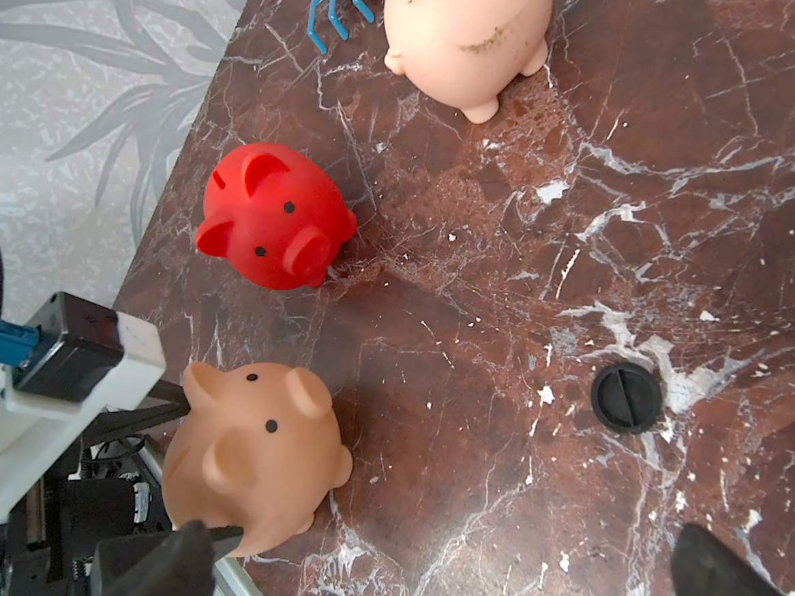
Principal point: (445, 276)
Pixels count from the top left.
Operator: quick one: x, y, z of the blue connector from the camera in m? axes x right, y down, z forward.
Robot: (-0.167, 0.023, 0.177)
